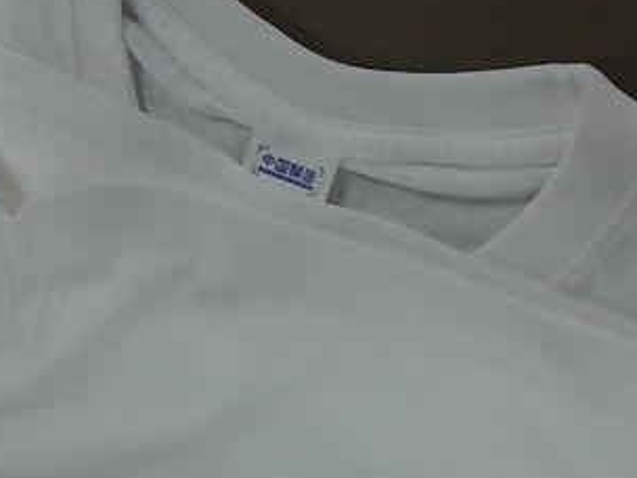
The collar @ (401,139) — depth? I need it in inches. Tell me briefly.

The collar @ (401,139) sits 11.0 inches from the camera.

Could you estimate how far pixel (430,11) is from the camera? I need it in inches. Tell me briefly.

The scene depth at pixel (430,11) is 10.8 inches.

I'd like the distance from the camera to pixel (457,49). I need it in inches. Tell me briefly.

The distance from the camera to pixel (457,49) is 10.7 inches.

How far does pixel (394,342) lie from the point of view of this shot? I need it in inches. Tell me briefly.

The distance between the lens and pixel (394,342) is 11.5 inches.

